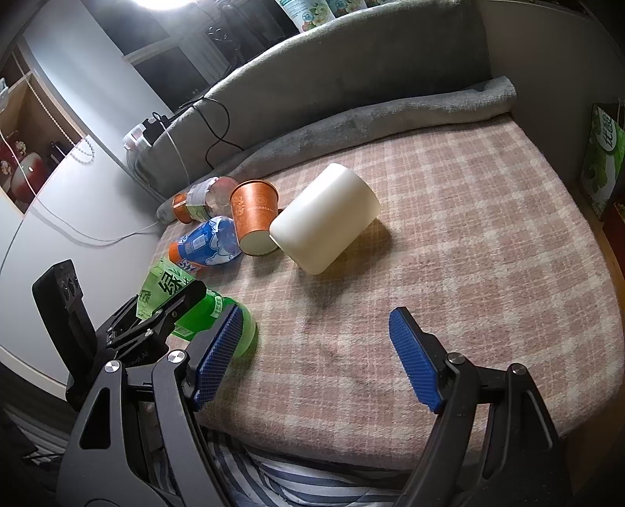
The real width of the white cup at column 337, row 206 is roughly 6.5 cm.
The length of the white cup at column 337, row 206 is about 9.4 cm.
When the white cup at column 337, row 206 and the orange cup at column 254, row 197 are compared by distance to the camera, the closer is the white cup.
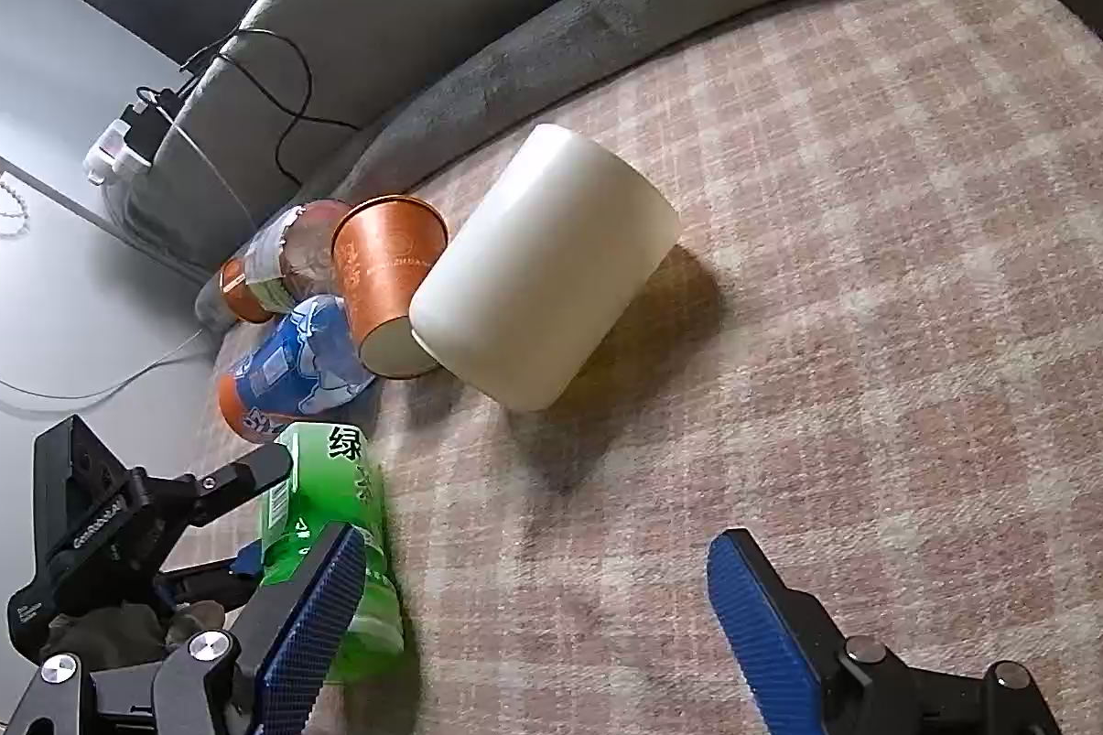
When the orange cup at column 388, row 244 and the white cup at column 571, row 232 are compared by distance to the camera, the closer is the white cup.
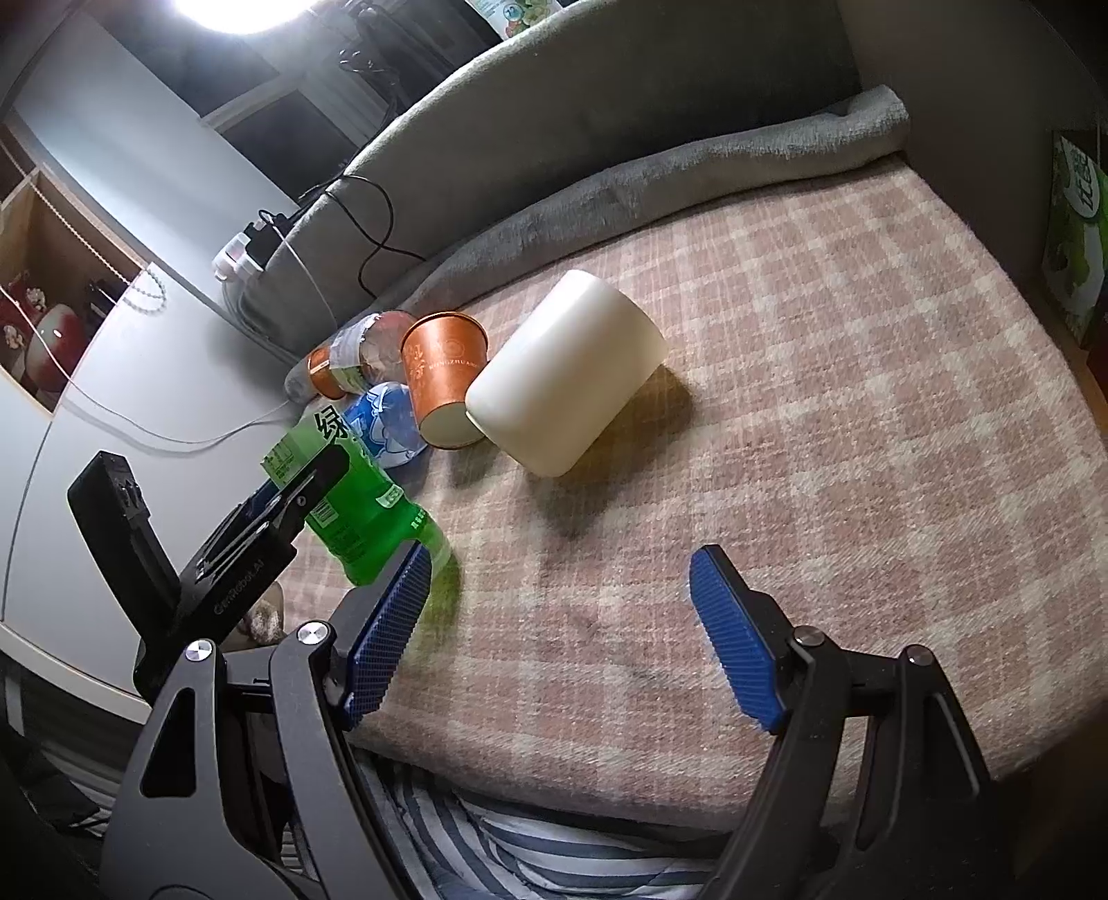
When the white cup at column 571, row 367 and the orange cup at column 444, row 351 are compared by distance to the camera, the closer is the white cup.
